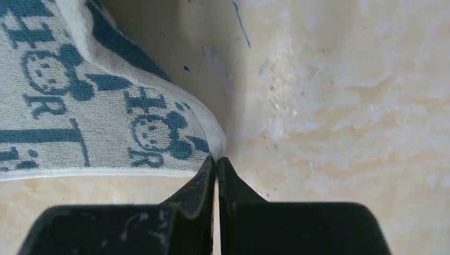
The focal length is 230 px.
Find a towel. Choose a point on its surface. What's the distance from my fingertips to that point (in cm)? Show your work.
Where the fingertips would meet: at (219, 160), depth ≈ 14.9 cm
Towel: at (100, 119), depth ≈ 14.4 cm
Ahead = object depth - fingertip depth = 14.4 - 14.9 = -0.5 cm
Right of the fingertips ≈ -7.5 cm
Down from the fingertips ≈ -2.7 cm
Straight-line distance = √(ahead² + right² + down²) = √((-0.5)² + (-7.5)² + (-2.7)²) = 8.0 cm
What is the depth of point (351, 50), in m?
0.13
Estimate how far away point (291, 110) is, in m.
0.14
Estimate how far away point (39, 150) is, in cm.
15.2
